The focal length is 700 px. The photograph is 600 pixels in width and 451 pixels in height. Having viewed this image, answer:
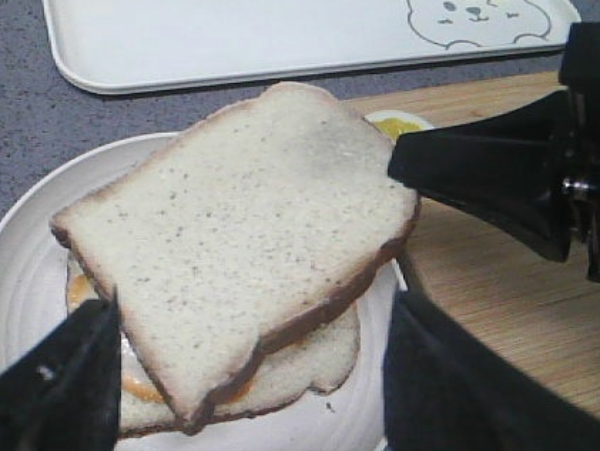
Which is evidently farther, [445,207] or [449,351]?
[445,207]

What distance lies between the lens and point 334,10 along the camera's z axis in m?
0.49

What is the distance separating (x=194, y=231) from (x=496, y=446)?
0.21 m

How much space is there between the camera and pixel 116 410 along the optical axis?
4.37 inches

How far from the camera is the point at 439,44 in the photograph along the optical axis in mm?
487

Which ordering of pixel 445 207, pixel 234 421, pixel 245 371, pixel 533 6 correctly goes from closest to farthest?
pixel 245 371, pixel 234 421, pixel 445 207, pixel 533 6

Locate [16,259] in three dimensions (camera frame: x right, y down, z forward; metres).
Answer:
(-0.132, 0.016, 0.320)

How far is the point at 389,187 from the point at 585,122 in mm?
85

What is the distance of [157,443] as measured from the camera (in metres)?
0.30

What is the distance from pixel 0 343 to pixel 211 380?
0.349 ft

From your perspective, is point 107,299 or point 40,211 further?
point 40,211

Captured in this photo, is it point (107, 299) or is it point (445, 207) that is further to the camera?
point (445, 207)

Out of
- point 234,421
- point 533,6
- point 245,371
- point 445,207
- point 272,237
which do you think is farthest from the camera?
point 533,6

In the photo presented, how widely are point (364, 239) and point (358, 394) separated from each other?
0.08m

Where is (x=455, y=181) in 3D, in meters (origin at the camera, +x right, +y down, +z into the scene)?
(0.060, -0.017, 0.276)

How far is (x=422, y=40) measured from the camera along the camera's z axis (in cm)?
48.6

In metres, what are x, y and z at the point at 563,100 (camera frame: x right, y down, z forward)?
(0.096, -0.046, 0.263)

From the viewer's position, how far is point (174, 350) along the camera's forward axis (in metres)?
0.26

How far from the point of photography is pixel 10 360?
0.30 meters

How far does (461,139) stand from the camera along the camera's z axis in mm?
283

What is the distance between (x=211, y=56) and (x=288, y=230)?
193 millimetres

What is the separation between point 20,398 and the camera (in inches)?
3.20

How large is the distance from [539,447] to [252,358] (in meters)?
0.19
